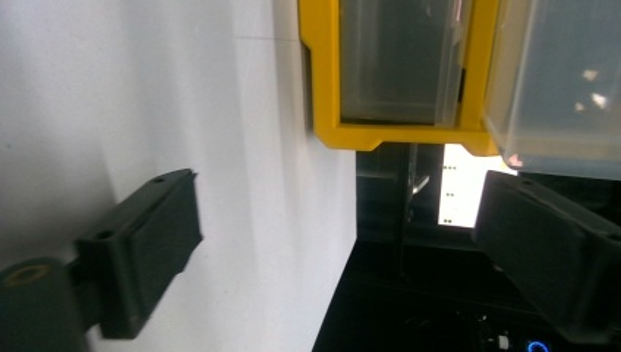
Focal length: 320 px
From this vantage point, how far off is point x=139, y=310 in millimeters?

That's 62 mm.

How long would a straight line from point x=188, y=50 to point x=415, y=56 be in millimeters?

I get 149 mm.

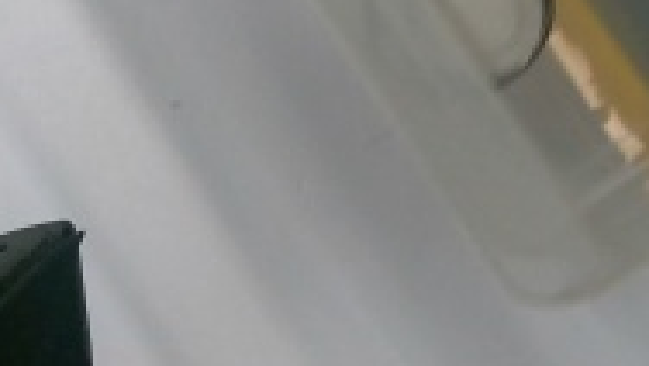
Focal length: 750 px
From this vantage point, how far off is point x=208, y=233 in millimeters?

That's 294 mm.

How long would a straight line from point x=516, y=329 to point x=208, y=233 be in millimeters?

I get 126 mm.

